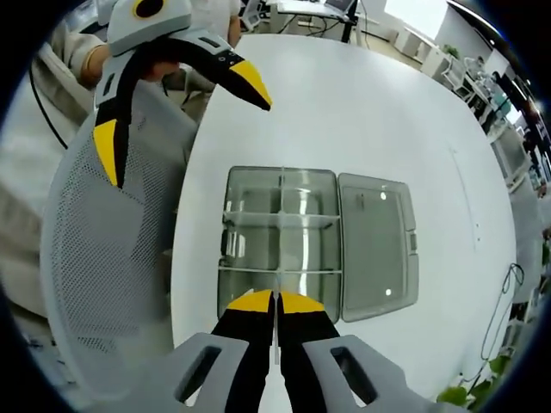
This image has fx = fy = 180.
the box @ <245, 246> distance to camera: 0.206 m
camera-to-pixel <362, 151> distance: 0.252 m
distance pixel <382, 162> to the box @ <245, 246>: 0.240 m
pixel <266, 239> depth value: 0.209 m
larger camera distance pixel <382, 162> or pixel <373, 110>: pixel <373, 110>
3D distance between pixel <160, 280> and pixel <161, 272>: 0.011 m
